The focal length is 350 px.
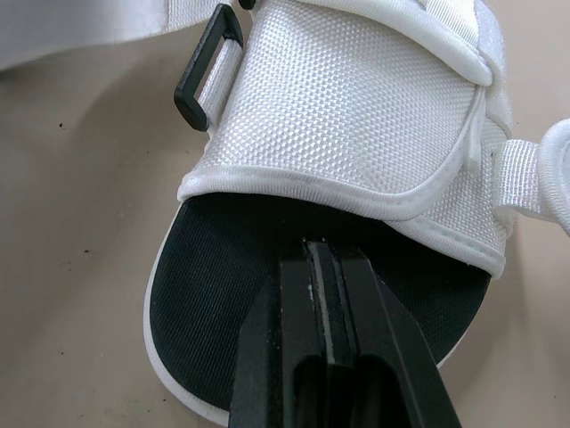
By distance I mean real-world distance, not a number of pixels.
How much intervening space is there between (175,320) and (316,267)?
0.038 metres

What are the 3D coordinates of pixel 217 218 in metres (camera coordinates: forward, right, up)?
(0.094, -0.018, -0.001)

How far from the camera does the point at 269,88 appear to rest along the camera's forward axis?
8.5cm

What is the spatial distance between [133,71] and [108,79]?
10mm

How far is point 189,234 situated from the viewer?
0.092m

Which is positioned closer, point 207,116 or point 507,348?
point 207,116

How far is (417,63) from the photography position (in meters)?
0.095

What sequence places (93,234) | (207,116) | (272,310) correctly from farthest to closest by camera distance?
1. (93,234)
2. (207,116)
3. (272,310)

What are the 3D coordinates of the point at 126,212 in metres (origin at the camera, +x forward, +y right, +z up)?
(0.127, -0.059, 0.001)

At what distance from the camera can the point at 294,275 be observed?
0.071 metres

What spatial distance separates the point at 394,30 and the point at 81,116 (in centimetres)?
11.9

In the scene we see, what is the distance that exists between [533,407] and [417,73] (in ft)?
0.401

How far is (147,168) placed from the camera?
13.4 centimetres

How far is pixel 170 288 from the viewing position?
8.8 centimetres

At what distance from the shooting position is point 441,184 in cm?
8.9

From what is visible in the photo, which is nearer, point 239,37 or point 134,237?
point 239,37

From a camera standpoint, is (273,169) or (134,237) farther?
(134,237)

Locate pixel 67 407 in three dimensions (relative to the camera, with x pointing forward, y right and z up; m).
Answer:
(0.099, -0.064, -0.056)

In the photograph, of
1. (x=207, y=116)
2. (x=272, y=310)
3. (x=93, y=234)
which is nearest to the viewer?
(x=272, y=310)

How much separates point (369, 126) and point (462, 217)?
3.6cm

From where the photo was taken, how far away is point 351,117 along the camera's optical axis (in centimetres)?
8.3

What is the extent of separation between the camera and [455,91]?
3.91 inches

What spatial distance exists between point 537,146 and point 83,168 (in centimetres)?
15.6
